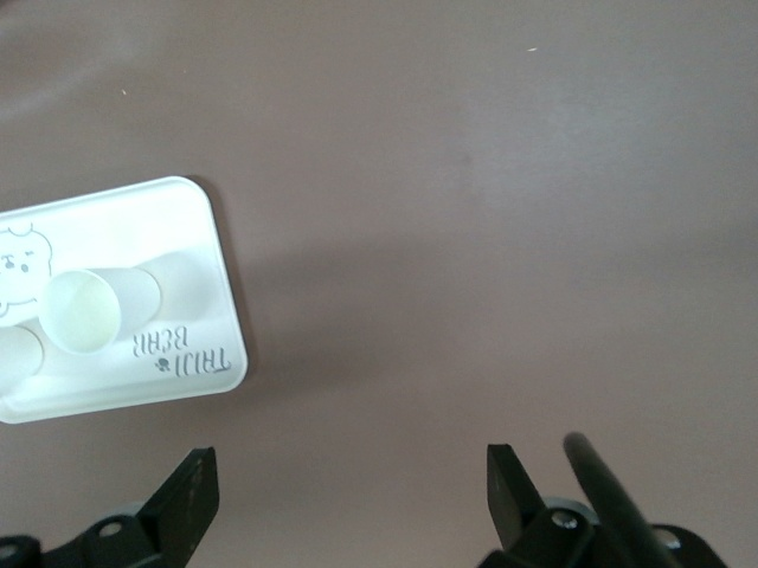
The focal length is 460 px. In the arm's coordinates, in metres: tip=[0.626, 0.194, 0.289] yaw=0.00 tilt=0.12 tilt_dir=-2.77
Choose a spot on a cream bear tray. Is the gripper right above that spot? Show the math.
Cream bear tray: at (154, 227)
Where the gripper would land: (402, 301)
Gap right in the image ~ -0.241 m
Gap up in the image ~ 0.072 m
Image right, in the arm's axes = (cos(yaw), sin(yaw)) = (cos(0.00), sin(0.00)) = (1.000, 0.000)
Image up, in the arm's axes = (-sin(yaw), cos(yaw)) = (0.000, 1.000)
Move = gap right * image right + gap up * image up = -0.241 * (1.000, 0.000) + 0.072 * (0.000, 1.000) = (-0.241, 0.072) m
Target = tip + move = (0.626, 0.194) + (-0.241, 0.072) = (0.385, 0.266) m
Distance to move = sqrt((-0.241)**2 + 0.072**2) = 0.252 m
Lined up (within 0.02 m)? 0.252 >= 0.02, so no
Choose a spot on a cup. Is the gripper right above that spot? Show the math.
Cup: at (96, 307)
Where the gripper would land: (402, 301)
Gap right in the image ~ -0.262 m
Gap up in the image ~ 0.006 m
Image right, in the arm's axes = (cos(yaw), sin(yaw)) = (cos(0.00), sin(0.00)) = (1.000, 0.000)
Image up, in the arm's axes = (-sin(yaw), cos(yaw)) = (0.000, 1.000)
Move = gap right * image right + gap up * image up = -0.262 * (1.000, 0.000) + 0.006 * (0.000, 1.000) = (-0.262, 0.006) m
Target = tip + move = (0.626, 0.194) + (-0.262, 0.006) = (0.364, 0.200) m
Distance to move = sqrt((-0.262)**2 + 0.006**2) = 0.262 m
Lined up (within 0.02 m)? 0.262 >= 0.02, so no
